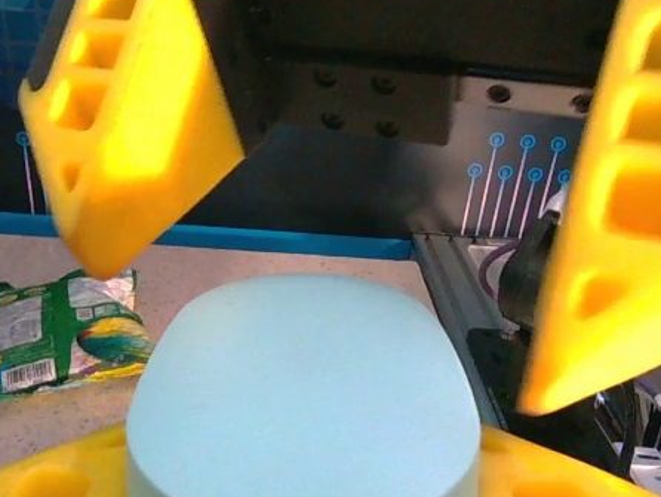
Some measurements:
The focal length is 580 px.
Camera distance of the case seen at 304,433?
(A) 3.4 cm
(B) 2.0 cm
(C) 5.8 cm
C

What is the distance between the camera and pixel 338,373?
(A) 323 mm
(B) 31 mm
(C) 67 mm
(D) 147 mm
C

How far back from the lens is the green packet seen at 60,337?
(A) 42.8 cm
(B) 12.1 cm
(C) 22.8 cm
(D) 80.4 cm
A

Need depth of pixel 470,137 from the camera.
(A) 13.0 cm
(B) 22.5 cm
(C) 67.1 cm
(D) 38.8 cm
C

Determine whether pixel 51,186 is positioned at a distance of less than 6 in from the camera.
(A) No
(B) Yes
B

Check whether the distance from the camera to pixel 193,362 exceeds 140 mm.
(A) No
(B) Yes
A

